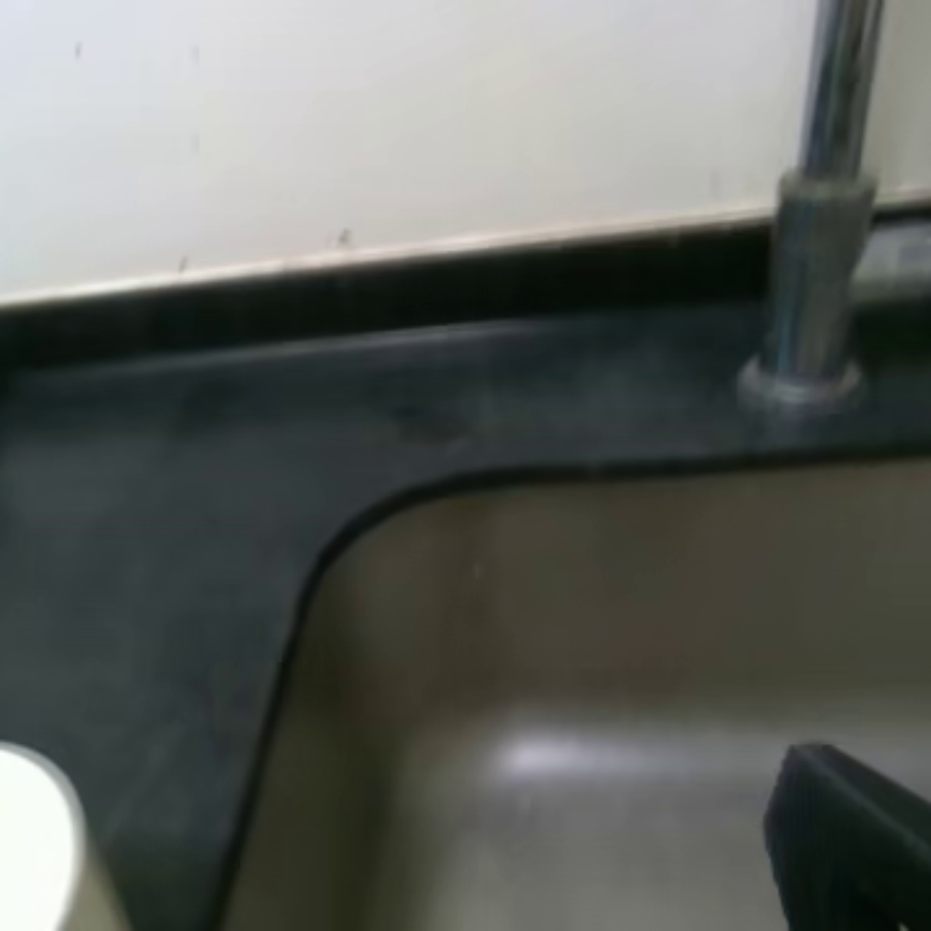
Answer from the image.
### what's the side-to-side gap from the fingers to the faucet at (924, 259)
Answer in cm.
My estimate is 21.4cm to the right.

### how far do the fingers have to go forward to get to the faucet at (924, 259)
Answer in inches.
Something like 11.3in.

